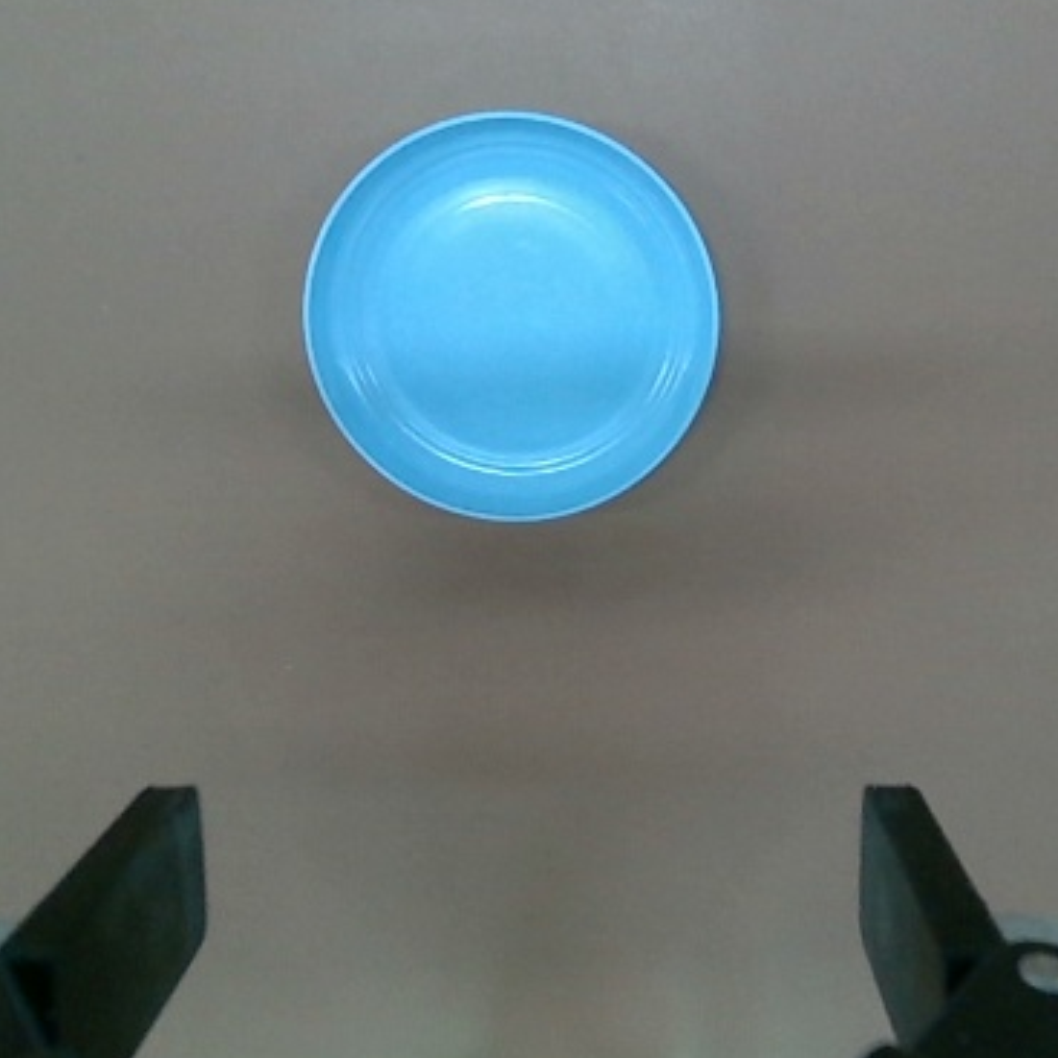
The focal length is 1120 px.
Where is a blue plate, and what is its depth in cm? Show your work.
Pixel: (511, 304)
Edge pixels: (365, 170), (656, 462)
Span in pixels = √((656 - 365)² + (462 - 170)²) = 412 px
Actual span ≈ 19.5 cm
Distance = focal length × actual span / span in pixels = 1120 × 19.5 / 412 = 53.0 cm
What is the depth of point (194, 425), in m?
0.564
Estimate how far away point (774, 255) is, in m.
0.548
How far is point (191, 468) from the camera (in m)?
0.568
